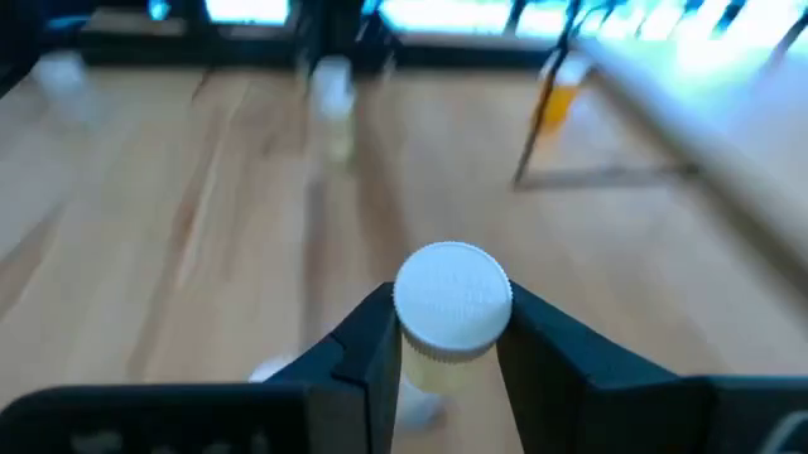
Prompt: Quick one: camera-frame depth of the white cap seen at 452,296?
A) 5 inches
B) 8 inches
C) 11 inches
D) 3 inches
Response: D

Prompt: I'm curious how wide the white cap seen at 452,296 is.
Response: 1 inch

